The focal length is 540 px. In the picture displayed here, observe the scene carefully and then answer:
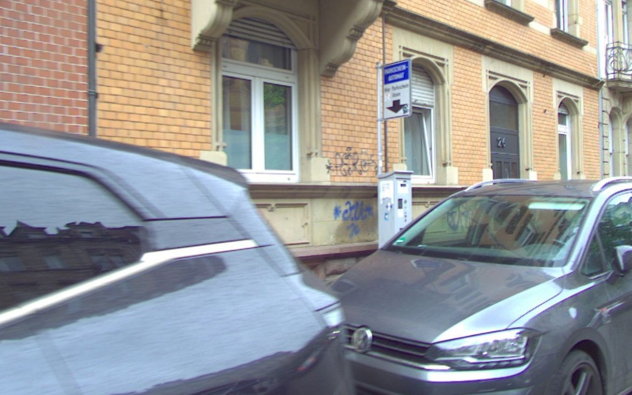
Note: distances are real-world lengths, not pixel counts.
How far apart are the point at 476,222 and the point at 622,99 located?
12074mm

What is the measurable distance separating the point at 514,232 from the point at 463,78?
5267 millimetres

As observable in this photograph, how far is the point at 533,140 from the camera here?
1196 cm

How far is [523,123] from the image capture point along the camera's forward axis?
11.6 m

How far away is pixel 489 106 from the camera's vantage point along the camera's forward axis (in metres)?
12.1

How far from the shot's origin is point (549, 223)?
18.9 feet

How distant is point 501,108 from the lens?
38.9 feet

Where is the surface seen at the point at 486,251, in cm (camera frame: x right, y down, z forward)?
(159, 48, 520)

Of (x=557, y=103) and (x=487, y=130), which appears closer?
(x=487, y=130)

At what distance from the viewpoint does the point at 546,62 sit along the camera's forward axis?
462 inches

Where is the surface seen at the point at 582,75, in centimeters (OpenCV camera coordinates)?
(622, -277, 1309)

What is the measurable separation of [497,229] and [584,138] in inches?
374

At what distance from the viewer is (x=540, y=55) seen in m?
11.3

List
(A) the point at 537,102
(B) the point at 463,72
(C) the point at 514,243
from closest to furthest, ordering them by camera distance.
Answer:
(C) the point at 514,243, (B) the point at 463,72, (A) the point at 537,102

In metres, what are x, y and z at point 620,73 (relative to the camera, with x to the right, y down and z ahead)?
(8.26, -3.23, 15.27)

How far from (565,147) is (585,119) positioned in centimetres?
75

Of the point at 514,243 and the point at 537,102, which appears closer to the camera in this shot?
the point at 514,243

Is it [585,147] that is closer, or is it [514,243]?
[514,243]

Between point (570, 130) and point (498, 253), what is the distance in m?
9.53

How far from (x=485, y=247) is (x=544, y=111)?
25.7ft

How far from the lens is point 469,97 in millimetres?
9867

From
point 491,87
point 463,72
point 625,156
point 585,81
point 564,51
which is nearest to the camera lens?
point 463,72

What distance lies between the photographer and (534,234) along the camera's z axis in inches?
199
